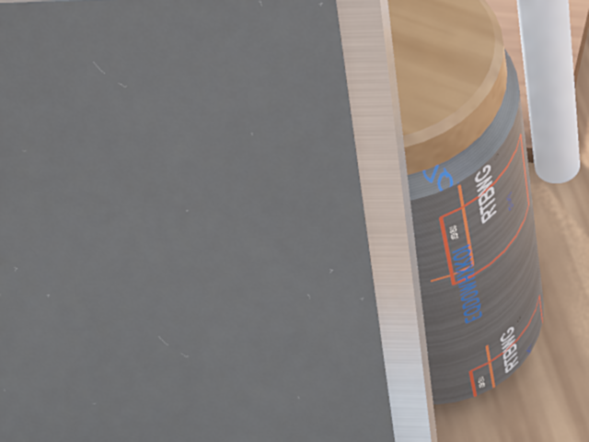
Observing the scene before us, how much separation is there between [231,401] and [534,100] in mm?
163

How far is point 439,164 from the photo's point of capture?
406 millimetres

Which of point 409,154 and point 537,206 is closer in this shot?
point 409,154

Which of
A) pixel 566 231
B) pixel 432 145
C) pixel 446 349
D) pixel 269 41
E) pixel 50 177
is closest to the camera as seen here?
pixel 269 41

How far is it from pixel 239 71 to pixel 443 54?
82mm

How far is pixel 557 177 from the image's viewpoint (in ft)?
1.76

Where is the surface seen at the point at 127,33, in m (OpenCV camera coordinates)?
(-0.035, -0.040, 0.341)

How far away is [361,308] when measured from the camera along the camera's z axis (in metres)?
0.37

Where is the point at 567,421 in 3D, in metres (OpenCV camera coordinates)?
(0.082, 0.060, 0.487)

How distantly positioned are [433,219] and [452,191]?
0.034 feet

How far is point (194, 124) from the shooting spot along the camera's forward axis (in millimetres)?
352

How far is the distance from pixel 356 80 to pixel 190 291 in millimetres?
73

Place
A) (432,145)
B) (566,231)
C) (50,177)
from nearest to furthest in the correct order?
(50,177) < (432,145) < (566,231)

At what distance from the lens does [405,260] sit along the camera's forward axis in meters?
0.36

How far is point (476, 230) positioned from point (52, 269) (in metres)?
0.11

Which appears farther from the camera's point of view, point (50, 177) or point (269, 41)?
point (50, 177)

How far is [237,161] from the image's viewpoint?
35.6cm

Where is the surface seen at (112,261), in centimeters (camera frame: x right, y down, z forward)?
(-4.3, 0.9, 38.0)

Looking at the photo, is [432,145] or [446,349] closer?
[432,145]

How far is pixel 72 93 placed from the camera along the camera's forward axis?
353 millimetres

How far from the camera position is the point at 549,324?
507mm

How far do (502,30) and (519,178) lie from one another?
0.487ft

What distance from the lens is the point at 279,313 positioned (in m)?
0.38
